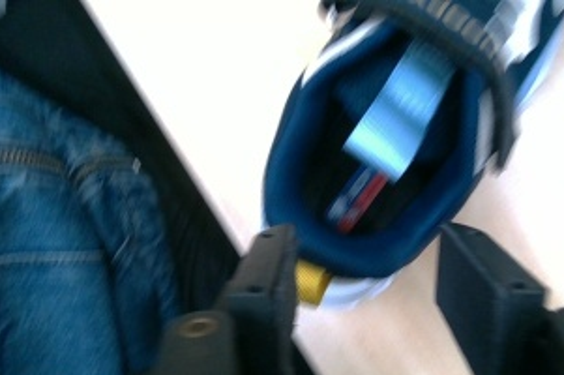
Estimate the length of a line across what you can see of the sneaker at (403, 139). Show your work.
Real size ≈ 7.7 cm
Opposite edges: (288, 97), (483, 169)
Size in pixels = √((483 - 288)² + (169 - 97)²) = 208 px
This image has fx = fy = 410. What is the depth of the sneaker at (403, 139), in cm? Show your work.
Distance = focal length × real size / size in pixels = 410 × 7.7 / 208 = 15.2 cm
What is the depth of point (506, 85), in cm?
13.5
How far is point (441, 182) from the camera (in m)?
0.16
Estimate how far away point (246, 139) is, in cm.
22.9
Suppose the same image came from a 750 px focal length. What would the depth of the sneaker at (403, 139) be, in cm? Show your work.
Distance = focal length × real size / size in pixels = 750 × 7.7 / 208 = 27.8 cm
